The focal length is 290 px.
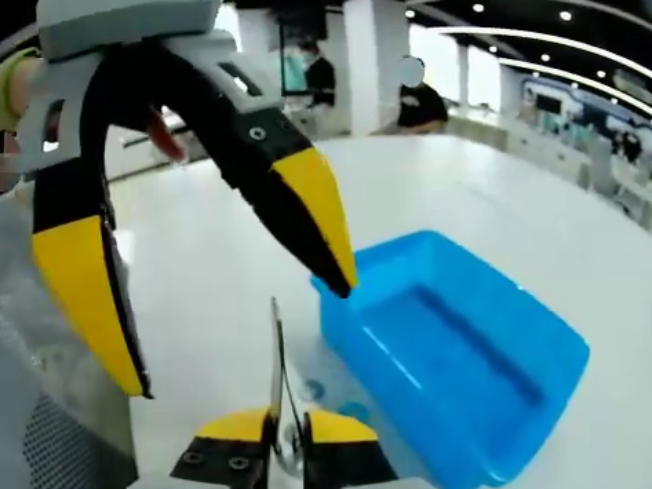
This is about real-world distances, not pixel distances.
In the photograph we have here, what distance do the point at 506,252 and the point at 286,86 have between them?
1.888m

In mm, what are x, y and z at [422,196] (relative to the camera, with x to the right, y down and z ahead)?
(162, -81, 465)

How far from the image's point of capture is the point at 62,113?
2.21 inches

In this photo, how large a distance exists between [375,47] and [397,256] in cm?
390.5

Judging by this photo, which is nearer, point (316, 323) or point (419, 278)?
point (316, 323)

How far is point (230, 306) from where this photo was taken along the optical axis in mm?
234

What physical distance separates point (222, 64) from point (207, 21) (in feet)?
0.094

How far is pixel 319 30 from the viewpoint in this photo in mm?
1525

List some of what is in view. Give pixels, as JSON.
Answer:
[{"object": "tweezers", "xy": [277, 356]}]

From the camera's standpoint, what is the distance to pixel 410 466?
0.122 m

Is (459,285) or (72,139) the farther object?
(459,285)

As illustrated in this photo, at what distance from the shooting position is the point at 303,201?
86 millimetres

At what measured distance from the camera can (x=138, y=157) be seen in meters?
3.244

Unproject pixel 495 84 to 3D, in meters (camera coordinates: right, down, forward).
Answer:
(3.674, -3.377, 4.707)

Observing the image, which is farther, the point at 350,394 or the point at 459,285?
the point at 459,285

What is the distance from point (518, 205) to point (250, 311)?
0.505 meters

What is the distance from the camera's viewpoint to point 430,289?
0.806 ft

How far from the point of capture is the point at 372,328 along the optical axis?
0.214 metres
